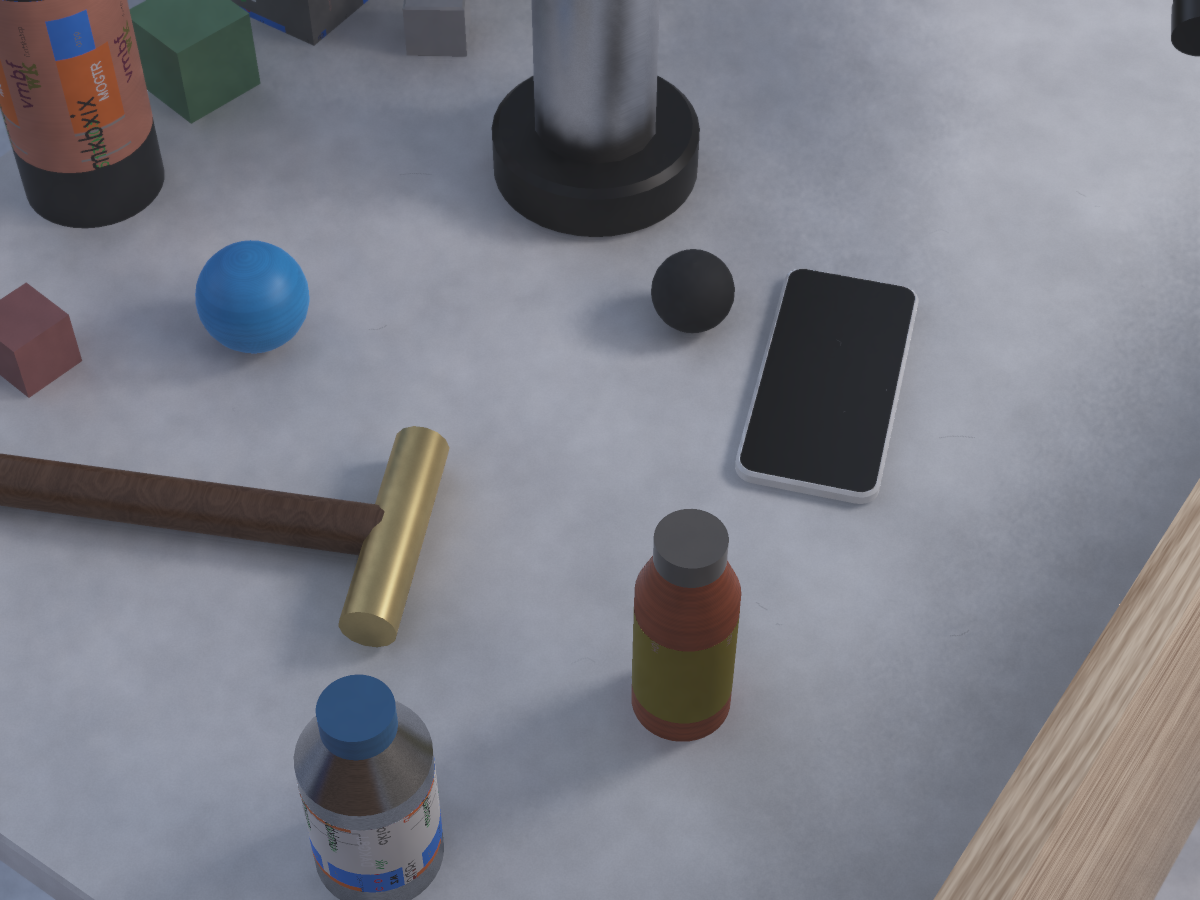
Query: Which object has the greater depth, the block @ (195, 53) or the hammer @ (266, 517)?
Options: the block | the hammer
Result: the block
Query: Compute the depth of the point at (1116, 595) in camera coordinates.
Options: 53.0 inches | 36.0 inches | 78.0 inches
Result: 36.0 inches
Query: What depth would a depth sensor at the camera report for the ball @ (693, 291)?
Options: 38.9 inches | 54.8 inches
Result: 38.9 inches
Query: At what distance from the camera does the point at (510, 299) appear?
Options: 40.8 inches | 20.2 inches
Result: 40.8 inches
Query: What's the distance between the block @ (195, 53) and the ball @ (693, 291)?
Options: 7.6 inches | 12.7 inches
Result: 12.7 inches
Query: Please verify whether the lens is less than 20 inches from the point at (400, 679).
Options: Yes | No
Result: No
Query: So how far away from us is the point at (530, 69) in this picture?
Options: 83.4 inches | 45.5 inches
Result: 45.5 inches
